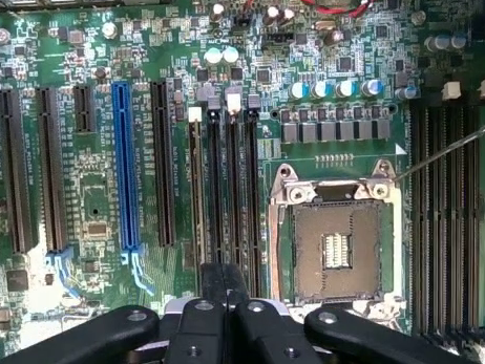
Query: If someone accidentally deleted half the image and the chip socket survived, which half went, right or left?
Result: Left.
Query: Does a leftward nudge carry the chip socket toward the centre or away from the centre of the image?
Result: Toward the centre.
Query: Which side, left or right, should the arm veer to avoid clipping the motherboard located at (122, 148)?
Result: Right.
